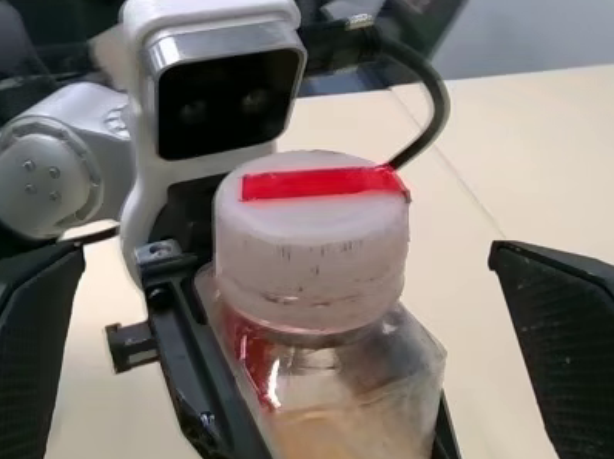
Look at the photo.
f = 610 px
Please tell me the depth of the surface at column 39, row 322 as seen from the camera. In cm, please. 7.8 centimetres.
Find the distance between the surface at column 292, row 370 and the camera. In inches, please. 4.6 inches.
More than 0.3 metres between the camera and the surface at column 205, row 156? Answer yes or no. No.
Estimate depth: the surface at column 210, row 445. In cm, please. 12.3 centimetres.
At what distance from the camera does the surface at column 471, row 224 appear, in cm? 50.9 centimetres.
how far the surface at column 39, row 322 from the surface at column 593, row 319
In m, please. 0.072 metres.
